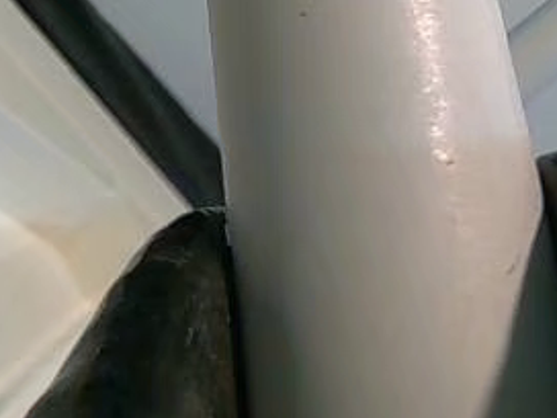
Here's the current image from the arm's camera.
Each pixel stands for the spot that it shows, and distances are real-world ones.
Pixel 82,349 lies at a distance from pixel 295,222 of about 0.9 in.
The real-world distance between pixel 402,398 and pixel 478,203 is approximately 0.8 in.
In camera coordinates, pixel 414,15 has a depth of 3.3 in.
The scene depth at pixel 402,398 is 2.9 in.
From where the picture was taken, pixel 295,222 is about 3.2 in away.
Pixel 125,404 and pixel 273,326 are 0.8 in apart.
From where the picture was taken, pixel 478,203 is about 3.1 in away.
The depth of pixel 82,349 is 2.8 in.
